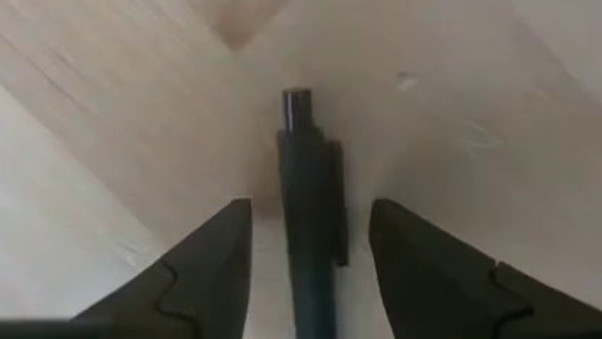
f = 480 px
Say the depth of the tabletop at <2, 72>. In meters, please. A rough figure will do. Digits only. 0.11
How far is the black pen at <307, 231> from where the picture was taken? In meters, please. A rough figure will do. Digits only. 0.11
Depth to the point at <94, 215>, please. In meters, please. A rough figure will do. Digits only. 0.12
